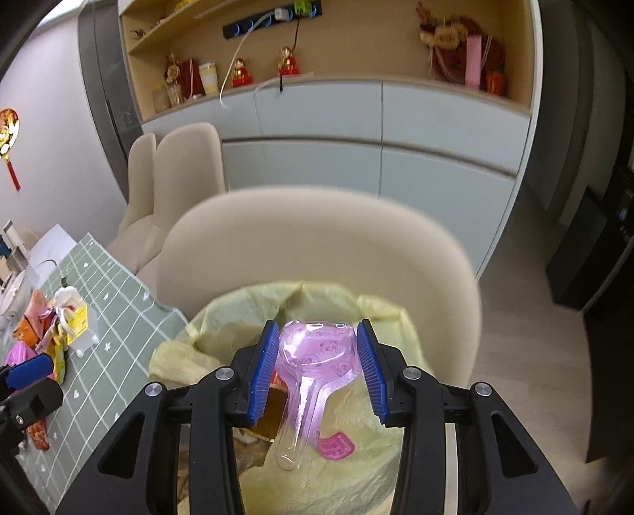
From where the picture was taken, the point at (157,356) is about 15.9 centimeters away.
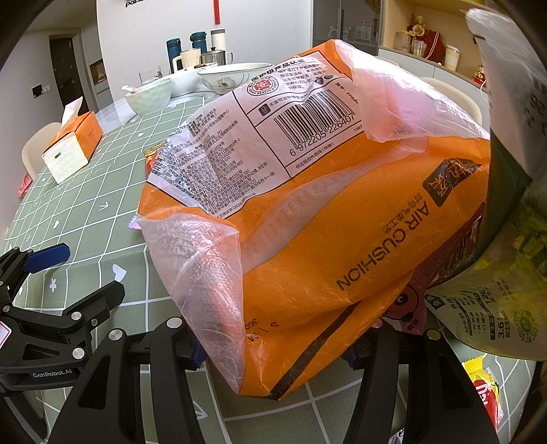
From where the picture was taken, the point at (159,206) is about 8.4 centimeters away.
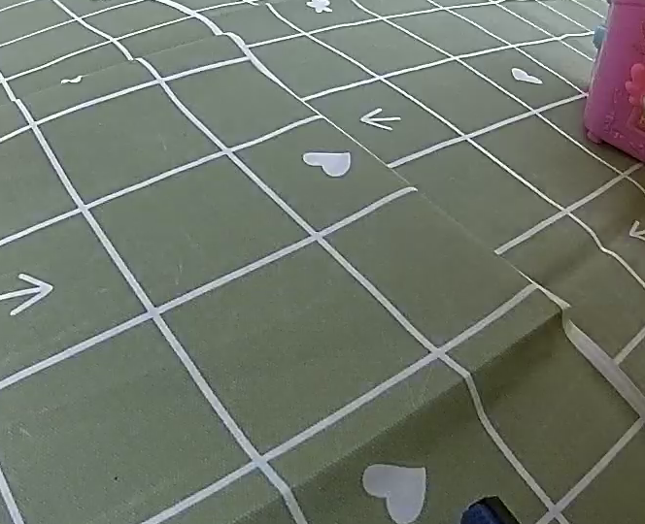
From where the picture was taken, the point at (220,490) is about 11.1 centimeters away.
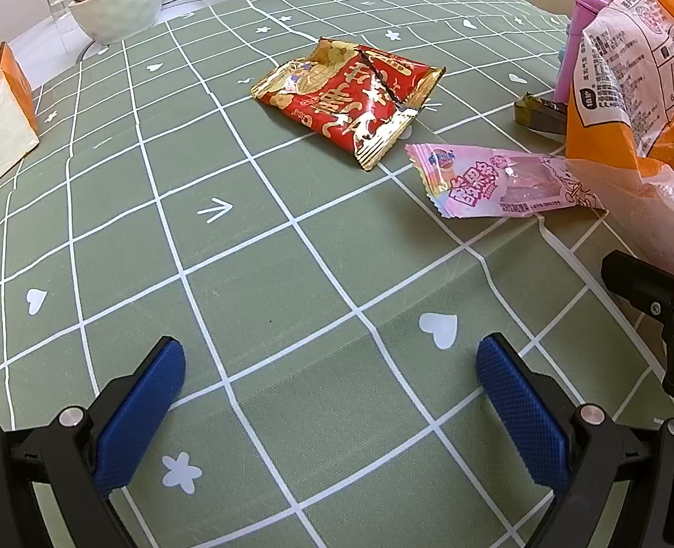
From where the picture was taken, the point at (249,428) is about 10.2 centimeters away.
